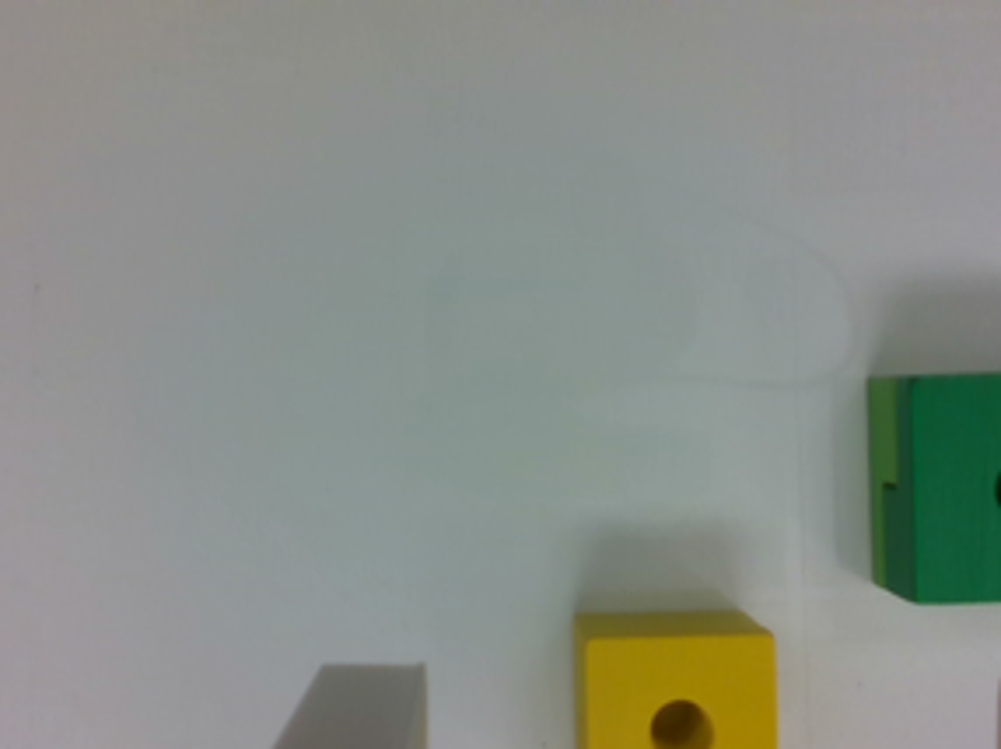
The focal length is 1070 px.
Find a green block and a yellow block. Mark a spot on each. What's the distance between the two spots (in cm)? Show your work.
Green block: pixel (960, 484), depth ≈ 26.4 cm
Yellow block: pixel (677, 740), depth ≈ 27.4 cm
Difference across the image ≈ 9.4 cm
Depth difference = 27.4 - 26.4 = 1.0 cm
Distance = √(difference across the image² + depth difference²) = √(9.4² + 1.0²) = 9.5 cm
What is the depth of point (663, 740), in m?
0.275
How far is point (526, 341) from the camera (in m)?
0.292
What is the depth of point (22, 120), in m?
0.289
